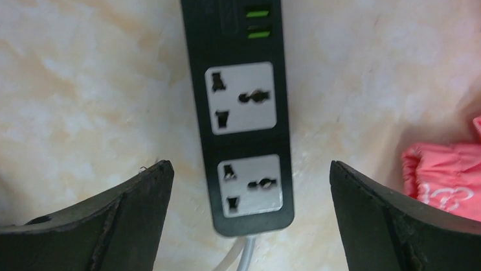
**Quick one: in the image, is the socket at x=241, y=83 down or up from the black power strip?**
down

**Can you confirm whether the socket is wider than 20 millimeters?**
Yes.

